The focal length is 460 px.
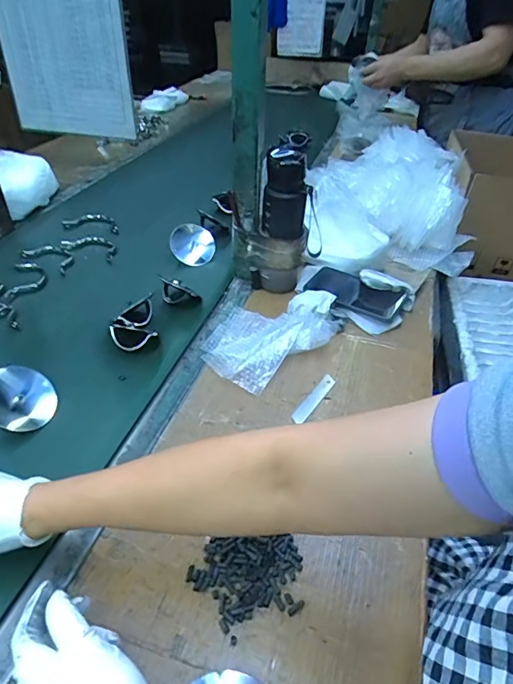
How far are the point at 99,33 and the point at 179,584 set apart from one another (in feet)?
2.346

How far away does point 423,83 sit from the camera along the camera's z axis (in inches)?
56.26

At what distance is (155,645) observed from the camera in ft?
1.255

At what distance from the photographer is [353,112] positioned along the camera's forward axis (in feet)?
5.027

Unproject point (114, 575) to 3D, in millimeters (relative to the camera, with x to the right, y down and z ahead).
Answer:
(-134, 220, 428)

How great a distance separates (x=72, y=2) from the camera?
63.9 centimetres

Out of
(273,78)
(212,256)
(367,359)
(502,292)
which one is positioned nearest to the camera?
(367,359)

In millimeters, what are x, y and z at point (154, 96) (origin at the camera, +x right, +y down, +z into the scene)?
(-417, -1004, 1867)

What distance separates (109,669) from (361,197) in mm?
827

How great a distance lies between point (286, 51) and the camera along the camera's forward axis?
7.495 feet

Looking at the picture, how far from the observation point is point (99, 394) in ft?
1.971

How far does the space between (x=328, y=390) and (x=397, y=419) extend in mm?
336

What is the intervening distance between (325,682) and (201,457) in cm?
21.3

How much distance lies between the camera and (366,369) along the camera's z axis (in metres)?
0.662

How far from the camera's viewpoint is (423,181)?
35.55 inches

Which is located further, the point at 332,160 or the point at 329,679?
the point at 332,160

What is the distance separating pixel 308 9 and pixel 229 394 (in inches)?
84.01

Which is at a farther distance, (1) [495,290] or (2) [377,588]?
(1) [495,290]

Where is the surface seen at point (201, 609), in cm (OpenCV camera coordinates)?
(-4.9, 23.8, 40.6)

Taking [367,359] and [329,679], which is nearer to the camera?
[329,679]

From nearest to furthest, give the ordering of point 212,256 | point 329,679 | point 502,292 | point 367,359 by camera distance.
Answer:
point 329,679 → point 367,359 → point 212,256 → point 502,292

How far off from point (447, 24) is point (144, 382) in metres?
1.427

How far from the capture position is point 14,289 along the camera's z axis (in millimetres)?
772
